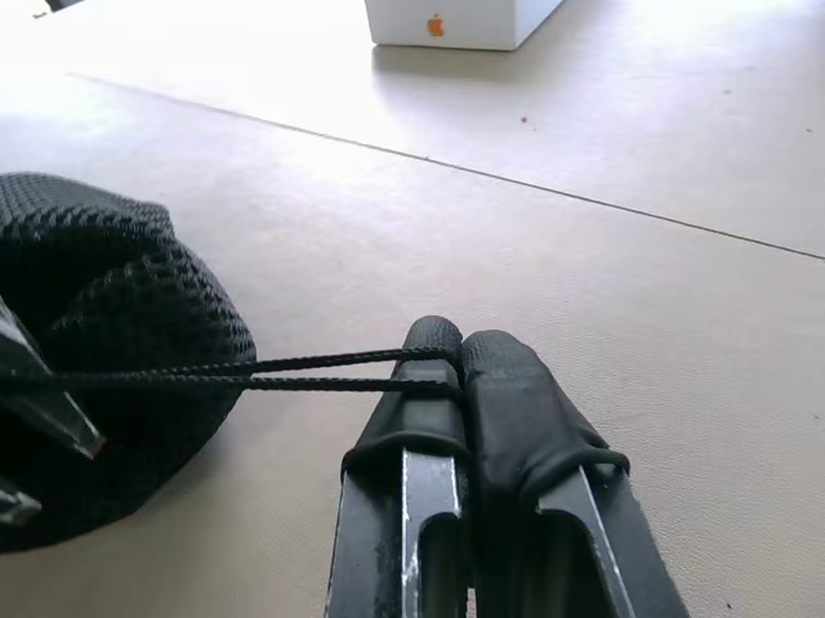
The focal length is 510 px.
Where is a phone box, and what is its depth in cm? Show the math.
Pixel: (458, 19)
Opposite edges: (369, 25), (539, 25)
Apparent size = 539 - 369 = 170 px
Real size: about 10.3 cm
Depth = focal length * real size / apparent size = 510 * 10.3 / 170 = 30.9 cm
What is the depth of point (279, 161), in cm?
25.1
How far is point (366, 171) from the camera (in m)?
0.230
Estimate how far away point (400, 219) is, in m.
0.203
